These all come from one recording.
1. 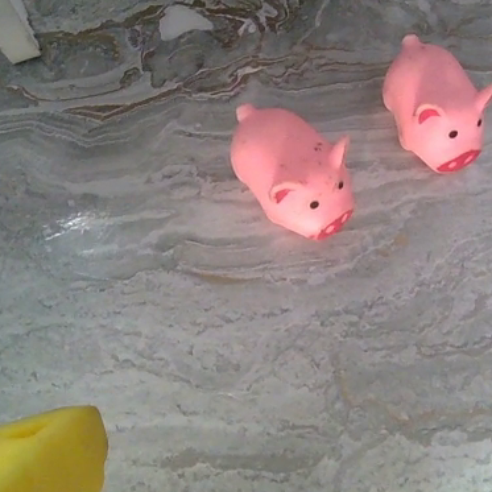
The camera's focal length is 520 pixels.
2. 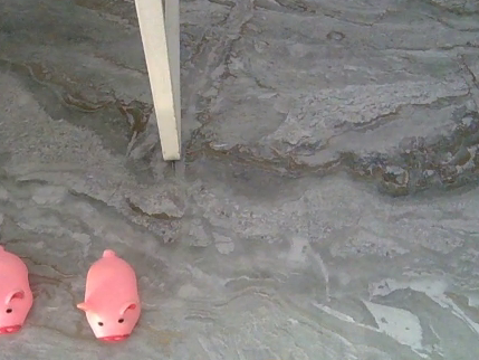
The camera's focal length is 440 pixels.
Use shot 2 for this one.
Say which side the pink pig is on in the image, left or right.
left
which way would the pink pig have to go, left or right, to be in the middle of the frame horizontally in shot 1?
left
